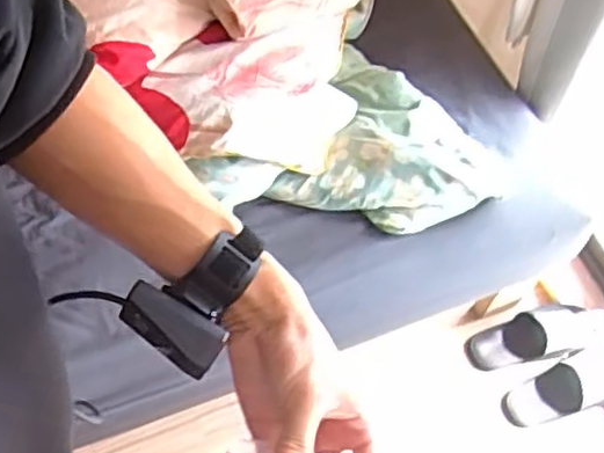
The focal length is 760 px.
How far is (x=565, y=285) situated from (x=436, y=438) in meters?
0.41

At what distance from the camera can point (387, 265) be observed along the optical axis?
1.26 m

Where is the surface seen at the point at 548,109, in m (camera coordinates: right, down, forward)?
(0.444, -0.211, 1.403)

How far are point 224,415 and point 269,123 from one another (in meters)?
0.62

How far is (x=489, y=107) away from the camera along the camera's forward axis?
1397 mm

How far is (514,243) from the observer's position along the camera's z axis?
1.28 meters

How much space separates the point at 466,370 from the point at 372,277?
48.6 centimetres

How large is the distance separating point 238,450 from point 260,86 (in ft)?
2.36

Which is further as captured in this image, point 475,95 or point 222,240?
point 475,95

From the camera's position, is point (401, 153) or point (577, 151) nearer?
point (401, 153)

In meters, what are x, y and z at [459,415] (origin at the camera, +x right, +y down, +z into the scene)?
(0.325, 0.391, 1.602)

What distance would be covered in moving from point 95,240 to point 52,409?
2.374 ft

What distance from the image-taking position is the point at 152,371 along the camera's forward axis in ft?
3.74

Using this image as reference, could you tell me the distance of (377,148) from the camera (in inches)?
49.04

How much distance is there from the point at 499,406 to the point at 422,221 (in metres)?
0.56

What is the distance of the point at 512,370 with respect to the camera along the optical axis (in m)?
1.61

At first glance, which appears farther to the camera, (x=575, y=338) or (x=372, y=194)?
(x=575, y=338)

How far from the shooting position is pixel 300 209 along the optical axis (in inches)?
50.02

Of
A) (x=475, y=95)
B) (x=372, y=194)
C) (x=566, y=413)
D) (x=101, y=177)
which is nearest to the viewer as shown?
(x=101, y=177)

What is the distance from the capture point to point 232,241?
49.8cm

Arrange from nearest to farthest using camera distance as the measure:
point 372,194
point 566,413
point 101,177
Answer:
point 101,177, point 372,194, point 566,413

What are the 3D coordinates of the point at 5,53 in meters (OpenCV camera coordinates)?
(-0.153, -0.089, 0.385)

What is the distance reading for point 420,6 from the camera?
155.7 centimetres
